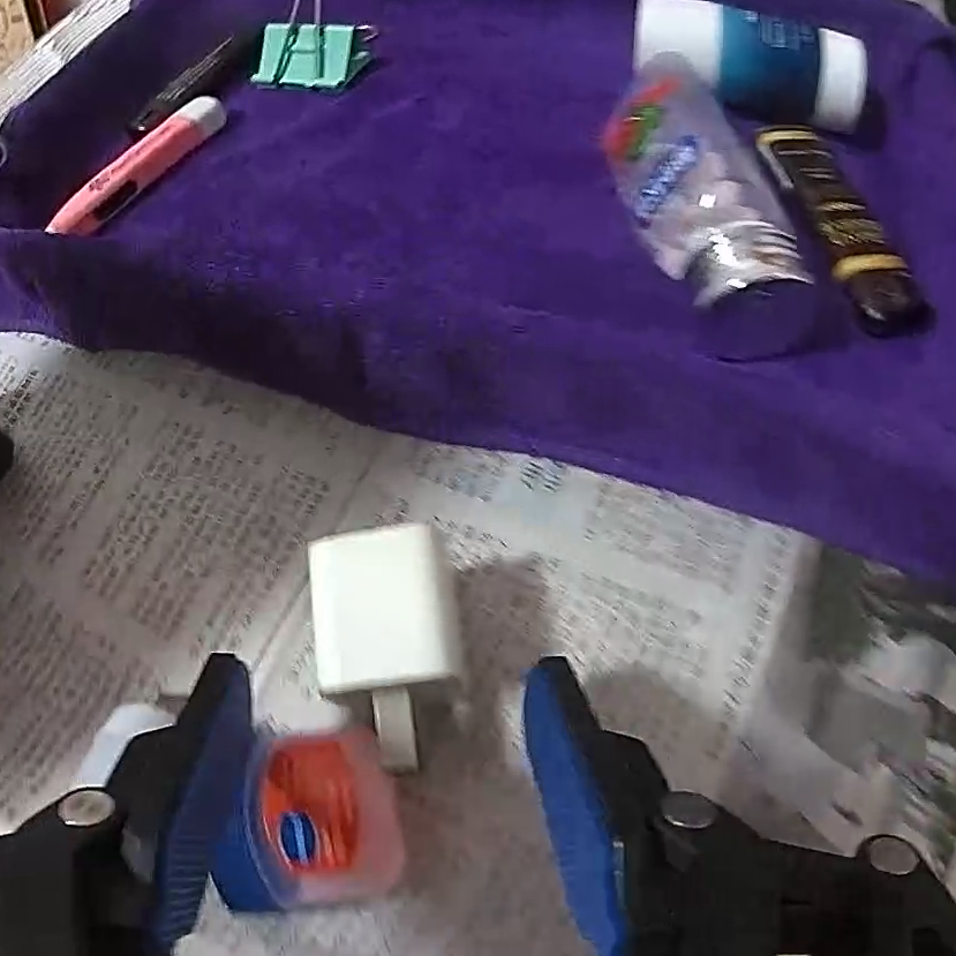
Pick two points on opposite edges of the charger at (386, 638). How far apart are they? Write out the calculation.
Real size ≈ 4.4 cm
Opposite edges: (373, 529), (402, 771)
Size in the image = √((402 - 373)² + (771 - 529)²) = 244 px
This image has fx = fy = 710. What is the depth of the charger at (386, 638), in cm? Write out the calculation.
Distance = focal length × real size / size in the image = 710 × 4.4 / 244 = 12.8 cm
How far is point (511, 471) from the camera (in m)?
0.158
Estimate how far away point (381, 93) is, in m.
0.227
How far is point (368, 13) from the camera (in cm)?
25.5
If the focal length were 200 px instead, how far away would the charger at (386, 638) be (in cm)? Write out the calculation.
Distance = focal length × real size / size in the image = 200 × 4.4 / 244 = 3.6 cm
